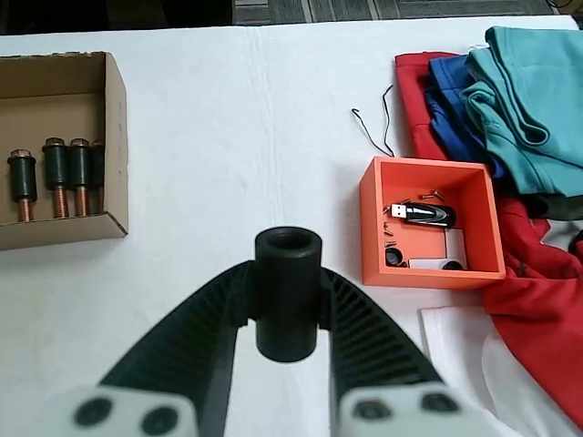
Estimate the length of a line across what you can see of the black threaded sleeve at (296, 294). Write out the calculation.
True size: about 2.3 cm
Opposite edges: (252, 295), (322, 294)
Size in pixels = sqrt((322 - 252)^2 + (295 - 294)^2) = 70 px
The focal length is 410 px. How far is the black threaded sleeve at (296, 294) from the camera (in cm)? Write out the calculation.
Distance = focal length * true size / size in pixels = 410 * 2.3 / 70 = 13.5 cm
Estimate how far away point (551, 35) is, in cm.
41.2
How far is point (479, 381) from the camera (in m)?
0.338
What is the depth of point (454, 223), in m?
0.379
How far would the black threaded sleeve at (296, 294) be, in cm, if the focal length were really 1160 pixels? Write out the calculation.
Distance = focal length * true size / size in pixels = 1160 * 2.3 / 70 = 38.1 cm
